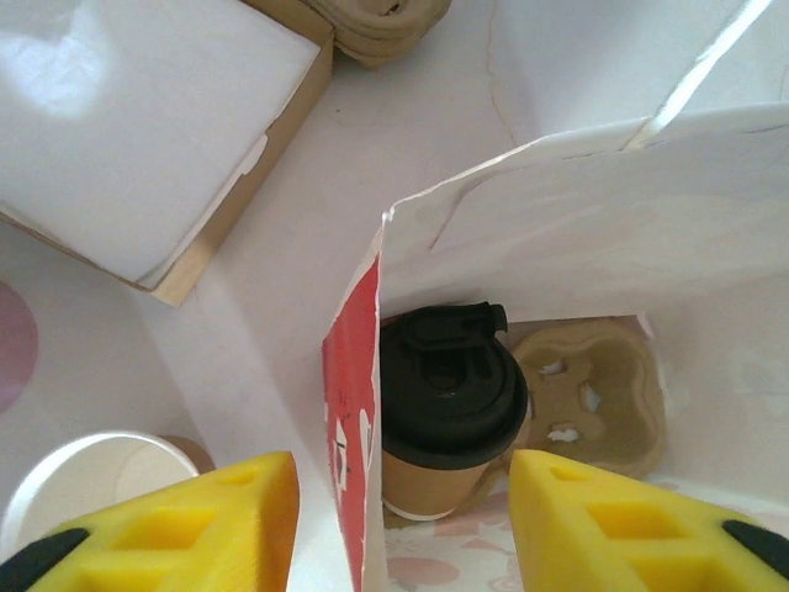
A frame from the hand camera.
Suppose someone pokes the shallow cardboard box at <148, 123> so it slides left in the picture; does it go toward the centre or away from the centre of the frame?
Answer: away from the centre
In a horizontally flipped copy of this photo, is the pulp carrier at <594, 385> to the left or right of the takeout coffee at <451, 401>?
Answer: left
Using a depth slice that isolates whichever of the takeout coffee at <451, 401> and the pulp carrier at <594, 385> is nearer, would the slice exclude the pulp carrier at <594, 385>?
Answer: yes
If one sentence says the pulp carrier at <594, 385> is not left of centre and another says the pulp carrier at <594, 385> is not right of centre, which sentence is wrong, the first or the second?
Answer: the second
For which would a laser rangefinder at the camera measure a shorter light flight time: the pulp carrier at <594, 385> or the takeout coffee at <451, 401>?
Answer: the takeout coffee
